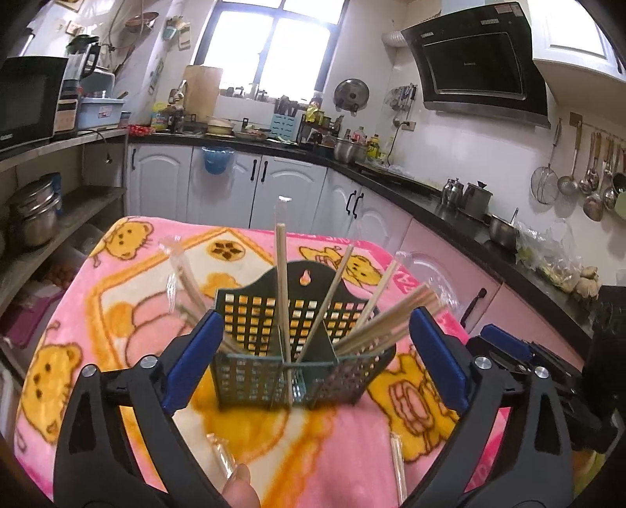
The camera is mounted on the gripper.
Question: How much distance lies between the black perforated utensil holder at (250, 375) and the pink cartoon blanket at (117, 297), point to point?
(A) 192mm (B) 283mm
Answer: B

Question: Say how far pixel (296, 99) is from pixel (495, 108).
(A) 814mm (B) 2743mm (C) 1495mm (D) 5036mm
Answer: C

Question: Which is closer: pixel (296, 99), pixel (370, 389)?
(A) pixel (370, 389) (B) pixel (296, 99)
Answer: A

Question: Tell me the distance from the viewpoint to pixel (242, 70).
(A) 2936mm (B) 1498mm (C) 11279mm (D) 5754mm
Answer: B

